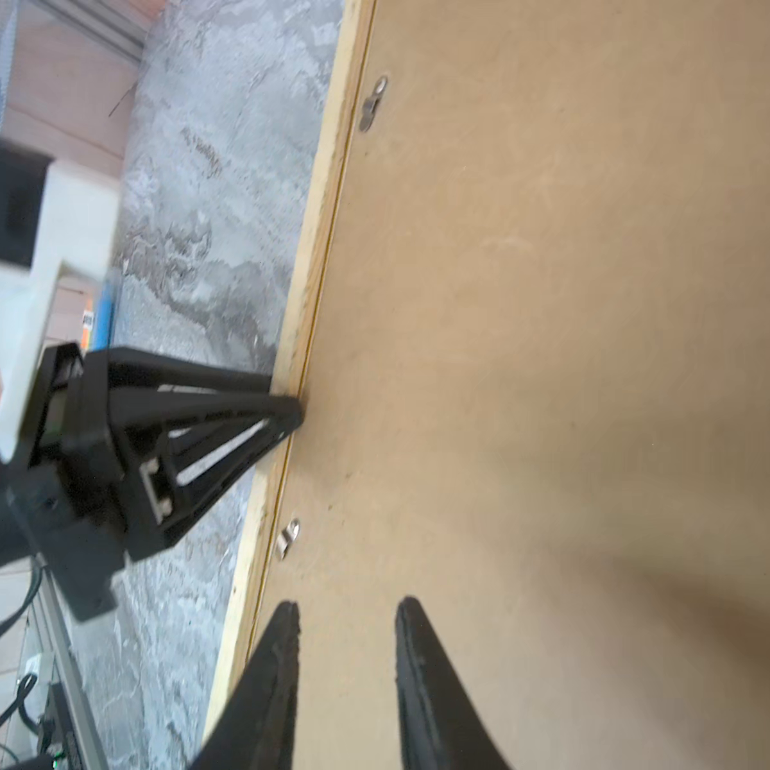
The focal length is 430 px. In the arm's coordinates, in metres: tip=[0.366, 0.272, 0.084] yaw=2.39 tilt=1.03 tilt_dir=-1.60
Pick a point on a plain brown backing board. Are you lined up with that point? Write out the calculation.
Plain brown backing board: at (642, 439)
Going straight down, the gripper lands at: (480, 582)
Error right in the picture ≈ 0.048 m
Error up in the picture ≈ 0.038 m
Picture right, in the arm's axes = (cos(yaw), sin(yaw)) = (cos(2.39), sin(2.39)) = (-0.731, 0.683)
Picture up, in the arm's axes = (-sin(yaw), cos(yaw)) = (-0.683, -0.731)
Move = error right × picture right + error up × picture up = 0.048 × (-0.731, 0.683) + 0.038 × (-0.683, -0.731) = (-0.061, 0.005) m
New position = tip + move = (0.366, 0.272) + (-0.061, 0.005) = (0.305, 0.277) m
Distance to move = √((-0.061)² + 0.005²) = 0.061 m
Lined up (within 0.02 m)? 0.061 ≥ 0.02, so no
